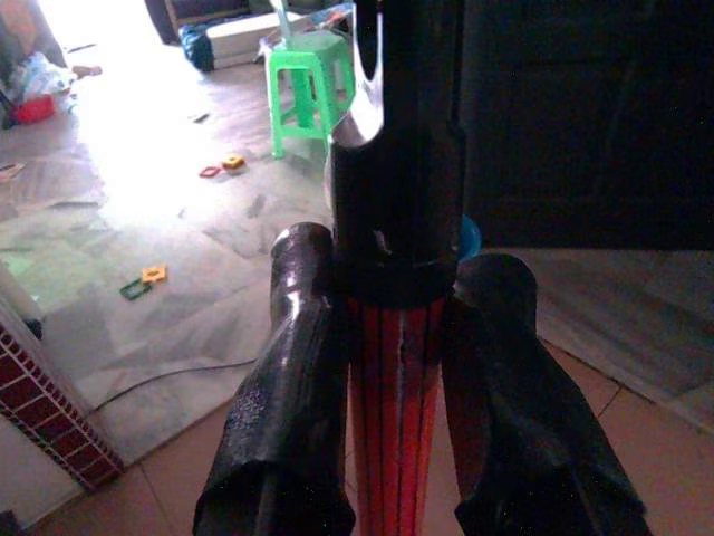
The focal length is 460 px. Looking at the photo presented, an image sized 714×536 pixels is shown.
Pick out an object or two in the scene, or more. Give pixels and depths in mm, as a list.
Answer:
- red handle (393, 413): 100 mm

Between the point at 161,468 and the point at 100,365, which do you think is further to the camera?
the point at 100,365

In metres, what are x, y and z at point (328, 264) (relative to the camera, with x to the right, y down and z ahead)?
(-0.007, 0.000, 0.094)

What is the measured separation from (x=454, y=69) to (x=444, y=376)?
56 mm

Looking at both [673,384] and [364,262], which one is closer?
[364,262]

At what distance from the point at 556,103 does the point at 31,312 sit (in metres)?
1.426

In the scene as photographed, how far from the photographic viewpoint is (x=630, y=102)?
3.375 feet

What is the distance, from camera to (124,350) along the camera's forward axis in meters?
1.139

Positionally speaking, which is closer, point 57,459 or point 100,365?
point 57,459

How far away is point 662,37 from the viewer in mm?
941

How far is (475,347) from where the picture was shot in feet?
0.239

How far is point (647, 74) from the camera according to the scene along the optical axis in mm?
987

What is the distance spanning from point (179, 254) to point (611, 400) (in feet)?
4.061

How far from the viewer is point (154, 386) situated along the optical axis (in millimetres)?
1044

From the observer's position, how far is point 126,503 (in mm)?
855

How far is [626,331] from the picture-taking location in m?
1.047

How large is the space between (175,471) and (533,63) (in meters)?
1.137

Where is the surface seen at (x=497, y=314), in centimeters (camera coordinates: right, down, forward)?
(2.4, 0.9, 7.8)
